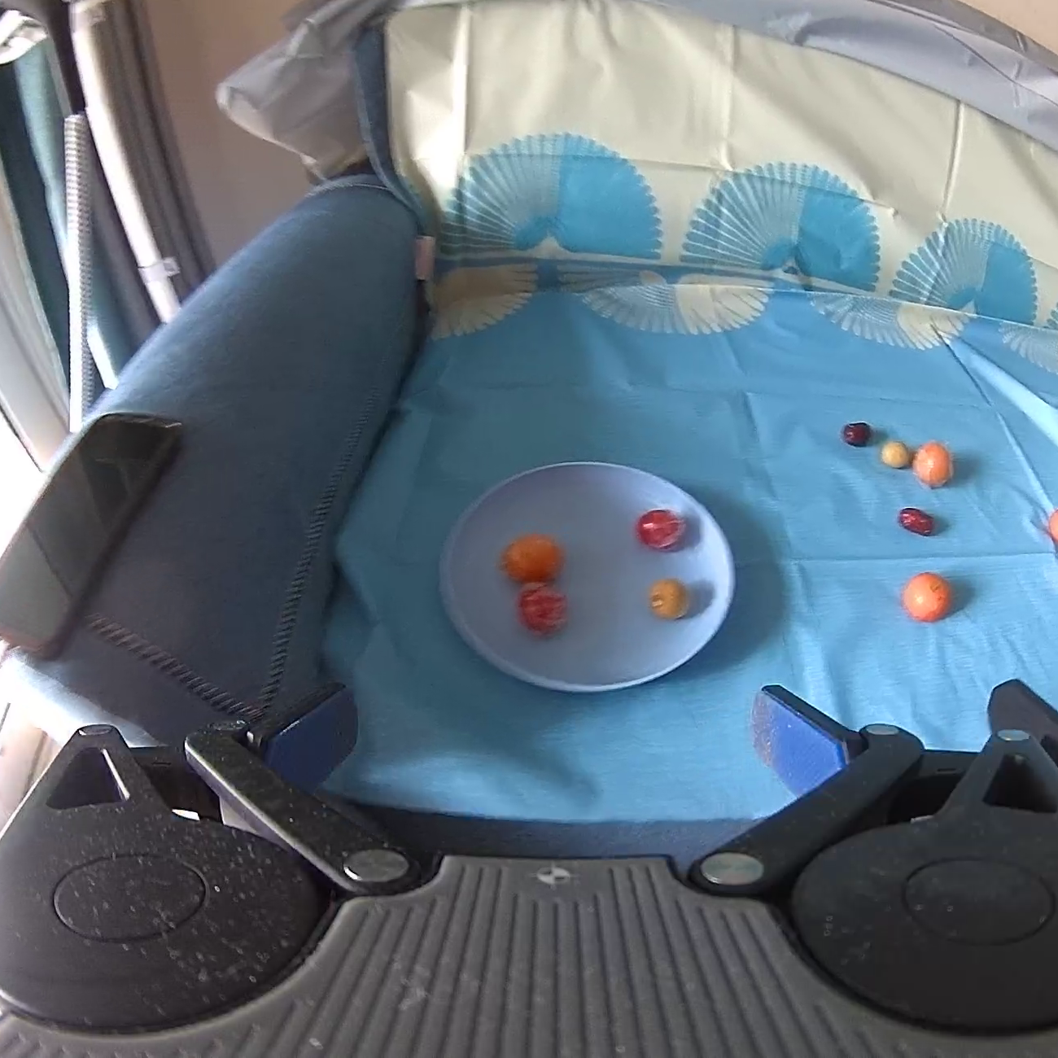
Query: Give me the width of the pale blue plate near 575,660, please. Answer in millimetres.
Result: 201
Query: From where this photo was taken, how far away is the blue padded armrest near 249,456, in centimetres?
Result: 34.9
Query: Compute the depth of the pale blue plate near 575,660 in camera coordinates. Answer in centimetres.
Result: 38.0
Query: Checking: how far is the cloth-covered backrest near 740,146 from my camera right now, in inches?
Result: 23.0
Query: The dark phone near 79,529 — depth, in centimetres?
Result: 24.9
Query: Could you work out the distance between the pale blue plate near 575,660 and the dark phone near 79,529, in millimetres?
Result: 308
